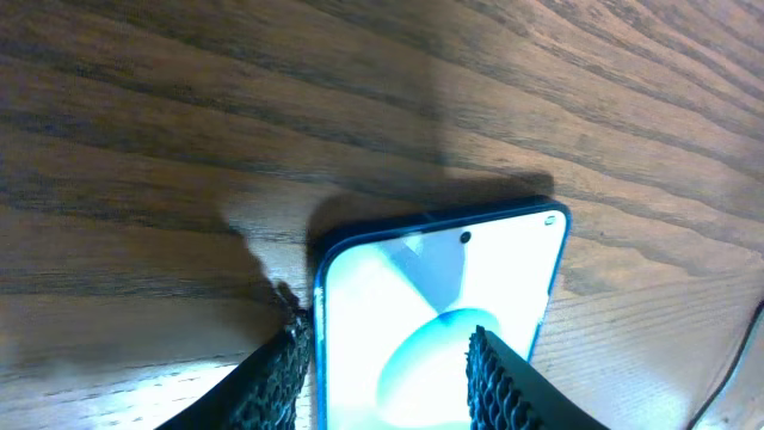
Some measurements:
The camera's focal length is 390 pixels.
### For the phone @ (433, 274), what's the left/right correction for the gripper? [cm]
right by 1.3cm

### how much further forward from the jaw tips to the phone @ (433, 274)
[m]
0.008m

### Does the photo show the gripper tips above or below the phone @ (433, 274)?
below

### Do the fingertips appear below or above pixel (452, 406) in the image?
above

